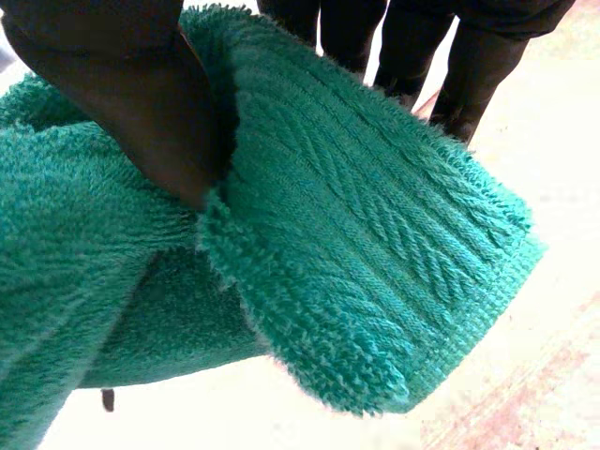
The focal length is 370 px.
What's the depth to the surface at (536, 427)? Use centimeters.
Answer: 54.2 cm
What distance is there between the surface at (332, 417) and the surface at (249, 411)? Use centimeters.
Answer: 18.7 cm
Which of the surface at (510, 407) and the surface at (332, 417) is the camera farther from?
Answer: the surface at (332, 417)
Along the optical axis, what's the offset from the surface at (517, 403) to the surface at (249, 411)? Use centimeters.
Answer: 19.4 cm
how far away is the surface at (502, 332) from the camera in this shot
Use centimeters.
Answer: 62.0 cm
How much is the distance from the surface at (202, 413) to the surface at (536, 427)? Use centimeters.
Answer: 59.1 cm
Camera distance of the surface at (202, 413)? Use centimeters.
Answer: 74.6 cm
